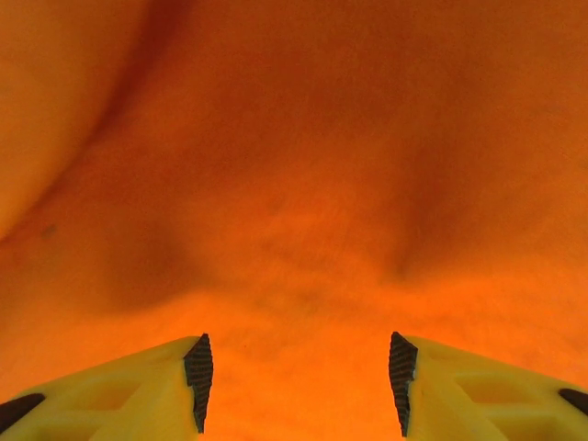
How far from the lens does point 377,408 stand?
0.438 ft

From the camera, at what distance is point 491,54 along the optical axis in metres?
0.07

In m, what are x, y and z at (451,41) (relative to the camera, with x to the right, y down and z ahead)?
(0.032, -0.036, 0.073)

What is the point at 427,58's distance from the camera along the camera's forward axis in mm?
74

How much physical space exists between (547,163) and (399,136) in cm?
3.7

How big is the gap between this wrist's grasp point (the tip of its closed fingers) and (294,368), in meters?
0.04

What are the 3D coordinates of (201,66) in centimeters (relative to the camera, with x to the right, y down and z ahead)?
(-2.0, -3.3, 7.7)

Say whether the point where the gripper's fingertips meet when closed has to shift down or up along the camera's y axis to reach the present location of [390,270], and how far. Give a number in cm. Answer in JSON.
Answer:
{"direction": "up", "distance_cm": 2.1}

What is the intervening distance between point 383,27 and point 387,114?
18 millimetres

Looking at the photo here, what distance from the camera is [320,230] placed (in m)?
0.10

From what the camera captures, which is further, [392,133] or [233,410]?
[233,410]

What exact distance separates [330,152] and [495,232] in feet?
0.17

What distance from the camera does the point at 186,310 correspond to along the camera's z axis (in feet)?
0.36

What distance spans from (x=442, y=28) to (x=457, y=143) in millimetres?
25

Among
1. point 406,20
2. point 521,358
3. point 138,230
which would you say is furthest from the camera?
point 521,358

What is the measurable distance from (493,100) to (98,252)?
10.7cm

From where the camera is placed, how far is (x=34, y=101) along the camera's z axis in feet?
0.26

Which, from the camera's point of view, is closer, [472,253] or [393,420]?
[472,253]

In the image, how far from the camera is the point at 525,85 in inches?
3.04

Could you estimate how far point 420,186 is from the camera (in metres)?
0.09

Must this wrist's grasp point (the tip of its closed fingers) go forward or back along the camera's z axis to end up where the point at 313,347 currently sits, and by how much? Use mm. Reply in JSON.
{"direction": "forward", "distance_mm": 25}

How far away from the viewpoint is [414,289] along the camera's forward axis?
0.346ft

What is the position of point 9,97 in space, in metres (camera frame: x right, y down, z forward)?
(-0.064, -0.027, 0.080)

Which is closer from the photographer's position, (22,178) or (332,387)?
(22,178)

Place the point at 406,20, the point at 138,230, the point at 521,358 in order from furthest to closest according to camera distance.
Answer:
1. the point at 521,358
2. the point at 138,230
3. the point at 406,20

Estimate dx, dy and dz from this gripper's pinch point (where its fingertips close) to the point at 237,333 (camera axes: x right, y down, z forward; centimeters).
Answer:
(-2.0, 0.1, 2.2)
